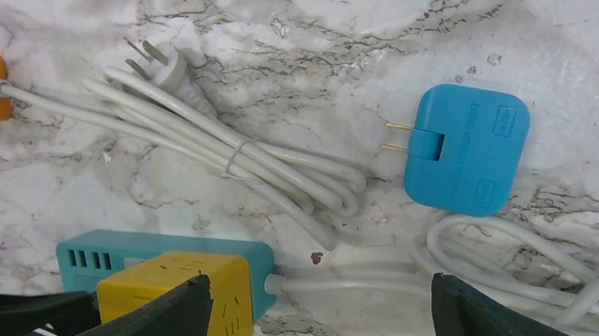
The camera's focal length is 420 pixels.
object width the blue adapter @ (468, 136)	6 centimeters
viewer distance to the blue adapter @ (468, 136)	21 centimeters
